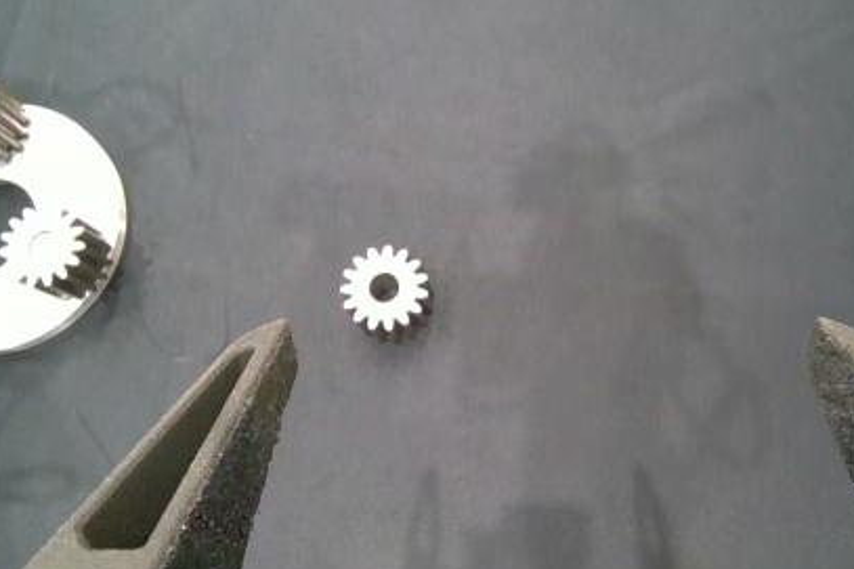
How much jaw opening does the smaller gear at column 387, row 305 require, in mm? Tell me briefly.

The width across the smaller gear at column 387, row 305 works out to 39 millimetres.

